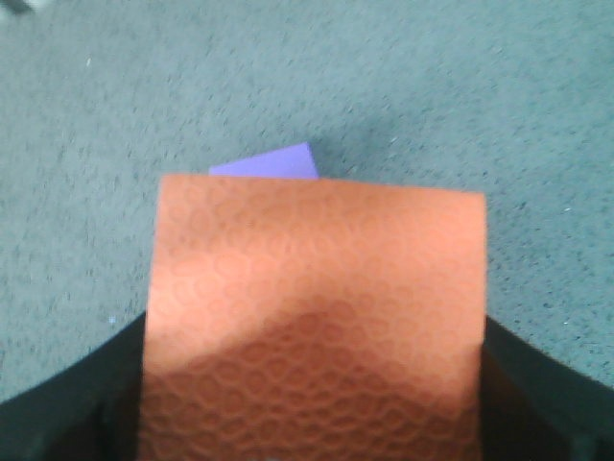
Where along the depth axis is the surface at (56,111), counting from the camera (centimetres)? Its depth is about 35.5 centimetres.
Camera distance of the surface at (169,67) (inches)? About 14.1 inches.
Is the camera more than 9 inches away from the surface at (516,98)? yep
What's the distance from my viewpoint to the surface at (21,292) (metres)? It's about 0.324 metres away.
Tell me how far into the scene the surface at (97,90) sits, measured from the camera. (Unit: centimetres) Its depth is about 35.7 centimetres.
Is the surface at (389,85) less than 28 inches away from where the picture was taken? yep
